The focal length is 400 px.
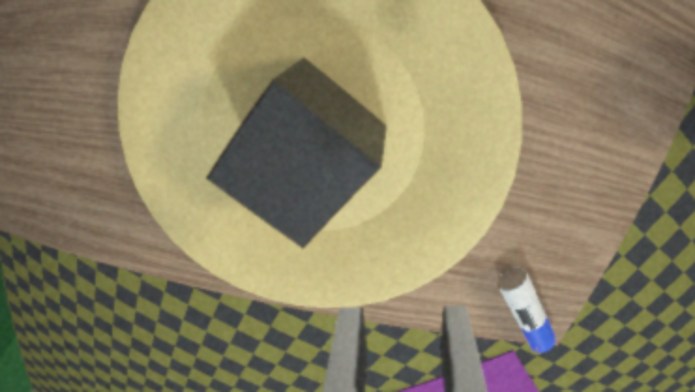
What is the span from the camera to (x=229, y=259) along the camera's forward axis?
0.711 feet

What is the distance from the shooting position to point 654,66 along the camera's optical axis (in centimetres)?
14.9

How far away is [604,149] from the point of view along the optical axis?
17.4cm

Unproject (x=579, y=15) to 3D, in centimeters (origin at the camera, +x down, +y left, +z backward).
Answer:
(-8.3, -10.0, -14.7)

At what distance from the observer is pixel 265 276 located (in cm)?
21.9

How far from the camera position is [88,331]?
30.5 cm

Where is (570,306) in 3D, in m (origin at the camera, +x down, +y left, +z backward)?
(0.071, -0.143, -0.226)

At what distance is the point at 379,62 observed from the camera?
0.17m

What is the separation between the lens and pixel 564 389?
0.887 ft

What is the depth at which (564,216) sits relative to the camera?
0.20 m

